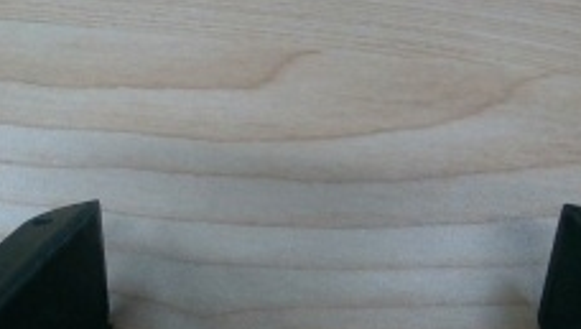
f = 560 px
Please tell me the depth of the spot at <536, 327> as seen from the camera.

around 0.101 m

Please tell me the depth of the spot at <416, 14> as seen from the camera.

around 0.143 m

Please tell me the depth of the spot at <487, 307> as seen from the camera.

around 0.103 m

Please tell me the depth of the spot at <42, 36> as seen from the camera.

around 0.136 m

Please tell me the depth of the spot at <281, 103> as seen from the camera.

around 0.127 m

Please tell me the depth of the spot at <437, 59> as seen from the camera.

around 0.135 m

